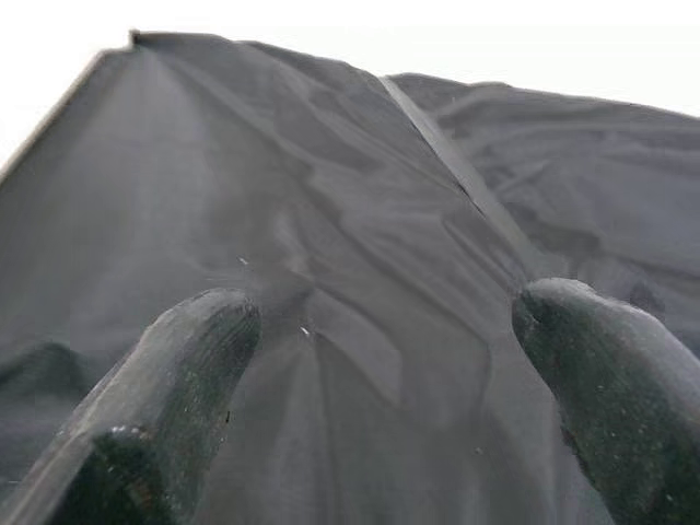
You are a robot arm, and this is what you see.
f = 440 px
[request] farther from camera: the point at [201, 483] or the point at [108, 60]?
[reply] the point at [108, 60]
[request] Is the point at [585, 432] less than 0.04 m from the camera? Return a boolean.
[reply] false
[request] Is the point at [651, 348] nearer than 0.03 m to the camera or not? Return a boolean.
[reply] false
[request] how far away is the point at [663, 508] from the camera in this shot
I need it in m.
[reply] 0.063 m
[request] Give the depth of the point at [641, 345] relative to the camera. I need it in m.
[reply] 0.068 m
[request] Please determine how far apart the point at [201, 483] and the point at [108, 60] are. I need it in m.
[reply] 0.401 m
